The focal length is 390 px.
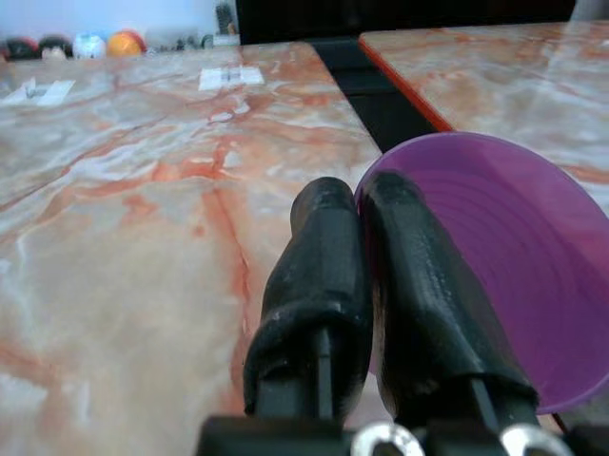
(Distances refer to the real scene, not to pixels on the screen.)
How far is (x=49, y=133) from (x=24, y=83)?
258mm

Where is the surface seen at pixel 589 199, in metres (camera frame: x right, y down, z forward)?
(0.083, -0.005, 0.110)

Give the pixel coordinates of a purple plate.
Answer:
(495,275)

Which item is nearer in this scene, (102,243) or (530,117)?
(102,243)

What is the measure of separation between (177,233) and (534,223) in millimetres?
251

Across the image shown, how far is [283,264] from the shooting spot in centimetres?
7.5

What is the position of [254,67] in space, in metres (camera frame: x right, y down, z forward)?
(-0.081, -0.263, 0.670)

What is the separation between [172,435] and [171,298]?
0.089 m

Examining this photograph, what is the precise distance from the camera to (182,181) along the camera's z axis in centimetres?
36.5

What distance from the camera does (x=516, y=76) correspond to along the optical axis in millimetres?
548

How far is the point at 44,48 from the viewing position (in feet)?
3.851

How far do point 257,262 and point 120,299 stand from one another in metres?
0.092

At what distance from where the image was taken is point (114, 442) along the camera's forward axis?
177mm

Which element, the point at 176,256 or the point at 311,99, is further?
the point at 311,99

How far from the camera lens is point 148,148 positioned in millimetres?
425

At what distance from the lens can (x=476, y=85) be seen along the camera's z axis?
1.707ft

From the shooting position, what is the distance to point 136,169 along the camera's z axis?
388mm

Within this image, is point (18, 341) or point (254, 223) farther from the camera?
point (254, 223)
